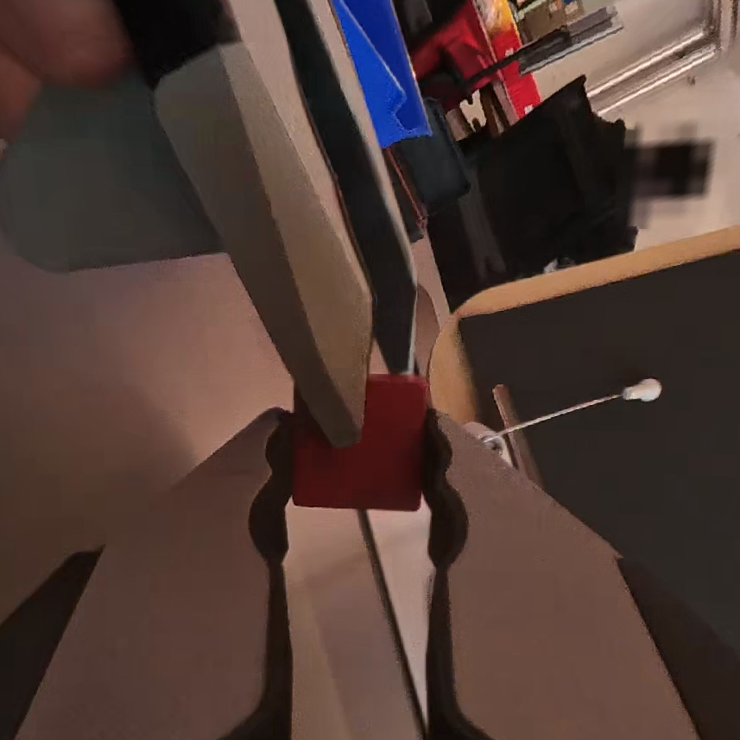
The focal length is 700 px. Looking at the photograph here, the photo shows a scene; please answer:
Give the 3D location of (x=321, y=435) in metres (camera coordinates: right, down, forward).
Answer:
(-0.009, 0.014, 0.131)

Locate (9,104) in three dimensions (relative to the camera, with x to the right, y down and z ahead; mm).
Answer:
(-65, -46, 135)

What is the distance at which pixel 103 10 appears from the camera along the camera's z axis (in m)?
0.109

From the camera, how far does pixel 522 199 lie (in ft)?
7.280

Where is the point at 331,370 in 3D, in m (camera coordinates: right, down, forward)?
(-0.007, 0.001, 0.120)

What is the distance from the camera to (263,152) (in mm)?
109

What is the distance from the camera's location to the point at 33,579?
18.2 centimetres

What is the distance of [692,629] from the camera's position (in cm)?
8.0

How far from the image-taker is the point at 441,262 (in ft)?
7.298

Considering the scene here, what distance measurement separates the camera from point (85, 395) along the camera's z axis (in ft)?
0.750

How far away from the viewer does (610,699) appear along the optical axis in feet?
0.228

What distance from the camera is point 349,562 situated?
34.8 centimetres
